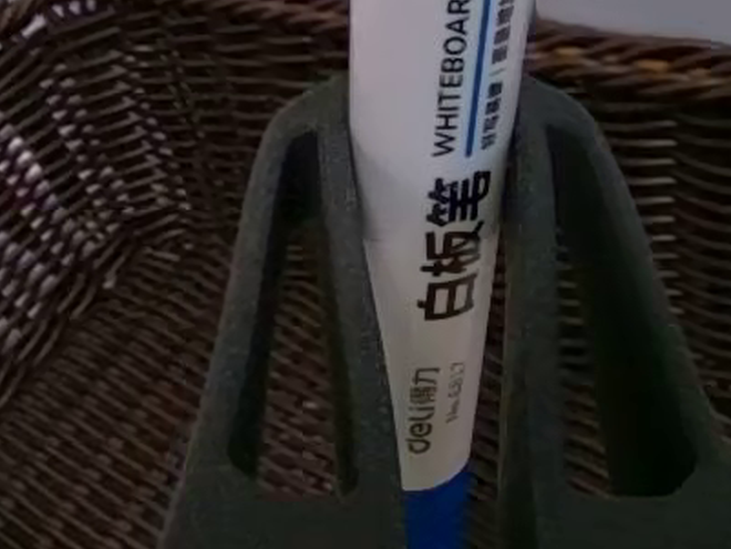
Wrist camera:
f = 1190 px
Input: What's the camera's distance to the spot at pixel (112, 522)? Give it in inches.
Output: Approximately 13.3in.
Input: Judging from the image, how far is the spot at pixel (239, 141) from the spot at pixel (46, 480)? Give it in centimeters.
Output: Approximately 11.8cm.
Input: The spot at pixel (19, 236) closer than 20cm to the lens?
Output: No.
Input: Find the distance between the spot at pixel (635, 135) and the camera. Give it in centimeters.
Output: Approximately 27.6cm.
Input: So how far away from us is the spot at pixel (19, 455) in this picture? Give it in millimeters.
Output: Approximately 364mm.
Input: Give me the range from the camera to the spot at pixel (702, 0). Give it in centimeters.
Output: Approximately 25.7cm.
